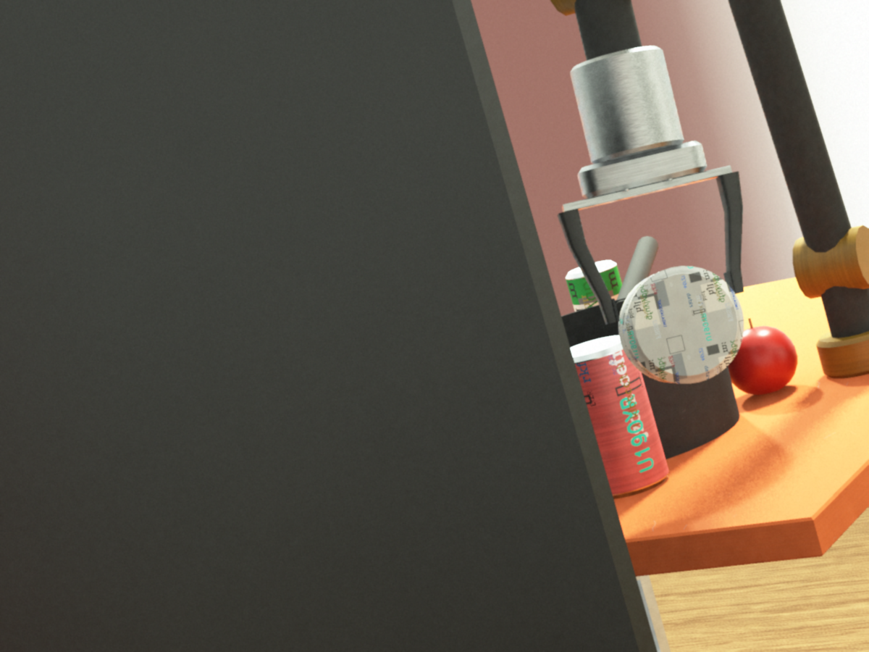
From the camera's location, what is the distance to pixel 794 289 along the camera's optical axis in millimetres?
2353

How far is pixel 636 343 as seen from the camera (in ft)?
4.925

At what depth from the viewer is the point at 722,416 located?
1.759m

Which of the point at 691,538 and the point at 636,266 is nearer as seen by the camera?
the point at 691,538

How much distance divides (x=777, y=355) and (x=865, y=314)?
0.088m

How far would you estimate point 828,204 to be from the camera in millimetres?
1807

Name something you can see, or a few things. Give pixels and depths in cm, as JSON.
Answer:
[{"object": "can", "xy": [620, 417], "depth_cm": 162.9}]

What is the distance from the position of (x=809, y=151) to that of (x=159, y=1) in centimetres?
75.9

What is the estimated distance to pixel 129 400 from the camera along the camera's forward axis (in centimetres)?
132.4

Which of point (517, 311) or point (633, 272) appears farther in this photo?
point (633, 272)

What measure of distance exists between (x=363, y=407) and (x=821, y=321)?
1000 mm

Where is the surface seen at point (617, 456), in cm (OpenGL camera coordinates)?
(14.8, -10.5, -163.3)

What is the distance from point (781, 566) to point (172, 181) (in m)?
3.438

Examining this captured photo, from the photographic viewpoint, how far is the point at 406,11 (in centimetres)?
114.0

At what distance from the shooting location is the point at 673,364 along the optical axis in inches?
59.04

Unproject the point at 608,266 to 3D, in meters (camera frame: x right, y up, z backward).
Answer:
(0.173, 0.059, -2.014)

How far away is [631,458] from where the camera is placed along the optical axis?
163.4 centimetres
